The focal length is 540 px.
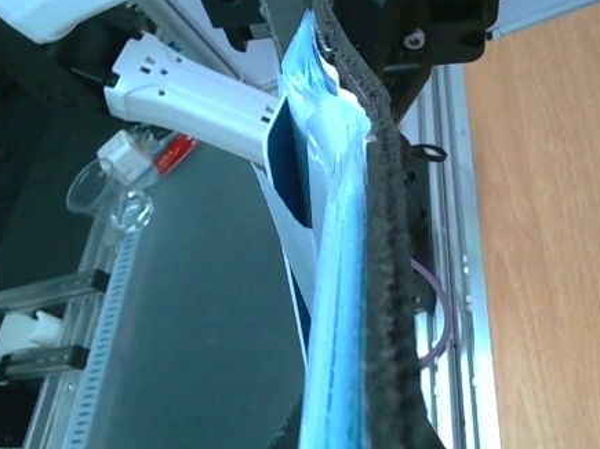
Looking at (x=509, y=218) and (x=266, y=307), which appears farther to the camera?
(x=266, y=307)

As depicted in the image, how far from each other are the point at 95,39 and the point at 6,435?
24.92 inches

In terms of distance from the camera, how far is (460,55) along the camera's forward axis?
188mm

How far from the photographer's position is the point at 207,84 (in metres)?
0.46

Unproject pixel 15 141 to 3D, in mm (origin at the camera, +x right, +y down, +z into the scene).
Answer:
(-1763, -521, 3542)

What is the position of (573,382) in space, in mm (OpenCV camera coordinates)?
(221, 128, 418)

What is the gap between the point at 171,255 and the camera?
0.77m

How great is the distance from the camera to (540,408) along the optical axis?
0.42 metres

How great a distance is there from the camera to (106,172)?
0.80m

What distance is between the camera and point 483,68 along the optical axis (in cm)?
62.8

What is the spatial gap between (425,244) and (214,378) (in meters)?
0.28

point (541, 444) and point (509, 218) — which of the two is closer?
point (541, 444)

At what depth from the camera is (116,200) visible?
2.775ft

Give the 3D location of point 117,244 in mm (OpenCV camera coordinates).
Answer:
(-275, 30, 855)

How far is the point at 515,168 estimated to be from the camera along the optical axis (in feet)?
1.77

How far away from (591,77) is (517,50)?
10.1 cm

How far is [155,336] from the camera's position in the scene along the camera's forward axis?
710 mm

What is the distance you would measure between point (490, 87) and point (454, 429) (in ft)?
1.24

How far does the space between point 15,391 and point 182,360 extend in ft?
1.10

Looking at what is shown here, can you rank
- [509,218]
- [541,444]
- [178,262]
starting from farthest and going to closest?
[178,262], [509,218], [541,444]

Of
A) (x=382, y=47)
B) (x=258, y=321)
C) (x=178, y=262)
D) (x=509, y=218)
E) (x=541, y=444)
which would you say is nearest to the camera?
(x=382, y=47)

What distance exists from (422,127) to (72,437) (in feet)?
1.91

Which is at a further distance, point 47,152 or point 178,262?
point 47,152
